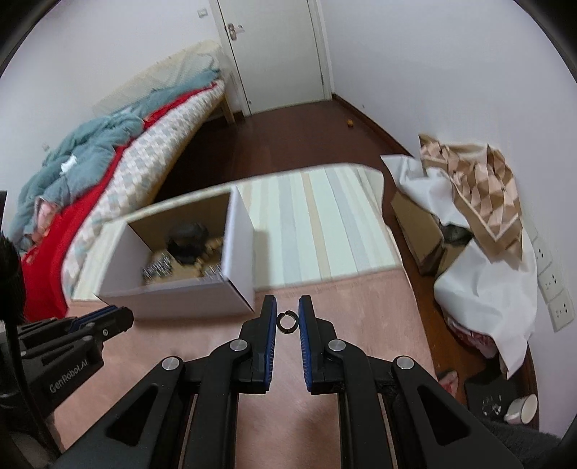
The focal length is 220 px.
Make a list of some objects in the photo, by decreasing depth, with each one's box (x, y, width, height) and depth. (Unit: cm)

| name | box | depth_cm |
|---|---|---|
| brown cardboard box | [391, 192, 73, 84] | 59.2 |
| bed | [55, 164, 379, 305] | 27.4 |
| white cardboard box | [94, 188, 160, 131] | 27.2 |
| black round object | [167, 223, 42, 42] | 24.9 |

